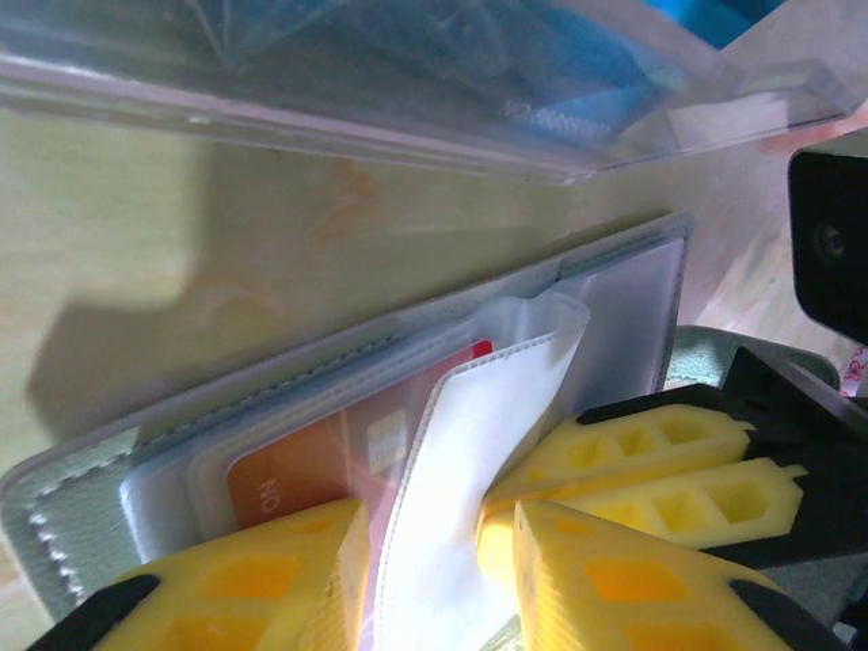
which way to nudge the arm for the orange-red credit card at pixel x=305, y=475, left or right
left
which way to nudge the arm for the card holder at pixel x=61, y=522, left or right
left
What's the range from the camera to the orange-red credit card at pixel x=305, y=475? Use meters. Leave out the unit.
0.085
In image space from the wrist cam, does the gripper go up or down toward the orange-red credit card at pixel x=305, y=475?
up
